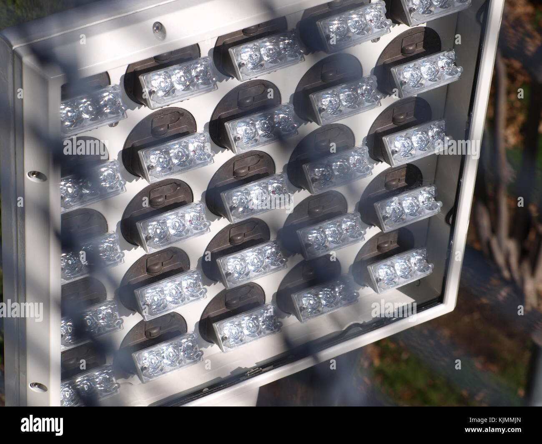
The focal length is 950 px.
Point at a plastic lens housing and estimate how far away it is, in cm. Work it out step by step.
Location: (178, 82)
Edge pixels: (144, 93), (214, 72)
Apparent span = √((214 - 144)² + (93 - 72)²) = 73 px
True span ≈ 6.7 cm
Depth = focal length × true span / apparent span = 950 × 6.7 / 73 = 87.2 cm
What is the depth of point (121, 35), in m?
0.812
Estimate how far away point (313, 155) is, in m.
0.979
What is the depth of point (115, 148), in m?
0.892
